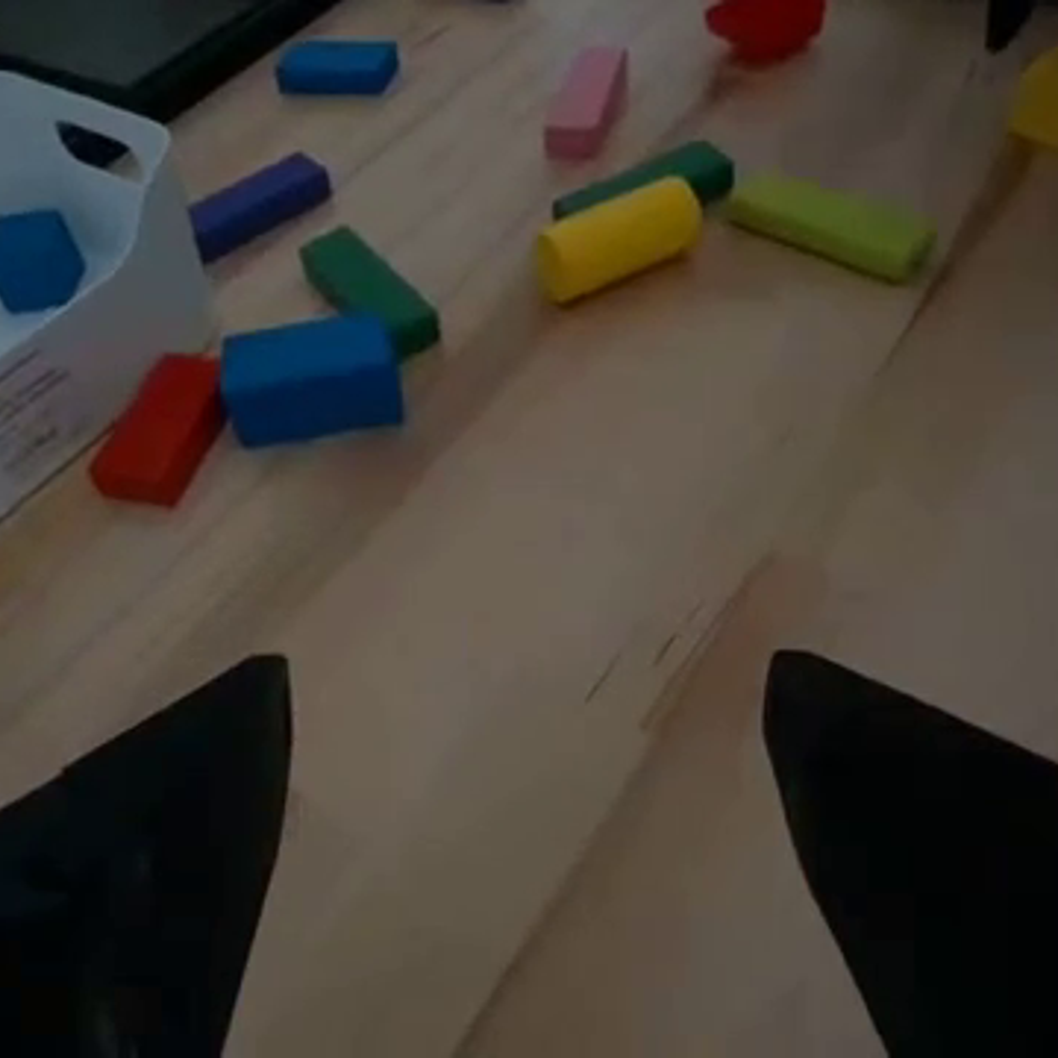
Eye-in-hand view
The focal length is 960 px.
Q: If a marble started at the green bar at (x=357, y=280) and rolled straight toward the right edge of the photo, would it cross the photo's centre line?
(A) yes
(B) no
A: A
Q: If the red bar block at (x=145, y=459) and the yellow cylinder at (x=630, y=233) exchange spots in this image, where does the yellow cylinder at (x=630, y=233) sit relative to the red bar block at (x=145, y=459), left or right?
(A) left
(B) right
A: A
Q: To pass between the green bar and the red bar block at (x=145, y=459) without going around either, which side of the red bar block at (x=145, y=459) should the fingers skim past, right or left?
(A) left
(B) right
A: B
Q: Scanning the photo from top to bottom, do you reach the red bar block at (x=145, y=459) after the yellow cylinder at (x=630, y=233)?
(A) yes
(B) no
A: A
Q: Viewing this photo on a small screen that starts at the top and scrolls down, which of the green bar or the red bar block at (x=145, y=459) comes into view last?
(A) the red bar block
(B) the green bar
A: A
